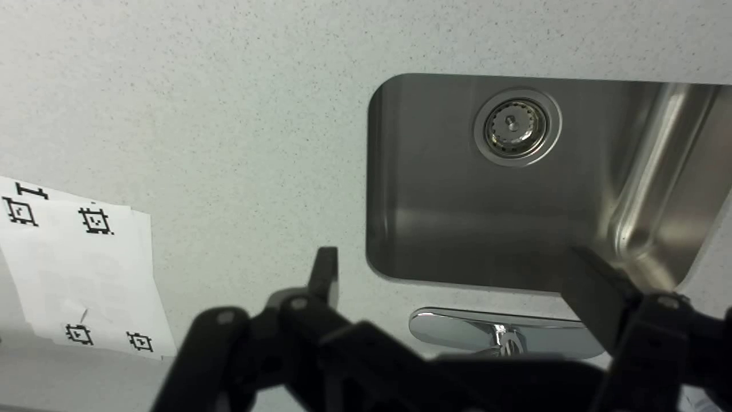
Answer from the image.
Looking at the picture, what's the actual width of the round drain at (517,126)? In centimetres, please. 11.8 cm
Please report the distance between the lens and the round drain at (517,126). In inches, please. 23.2 in
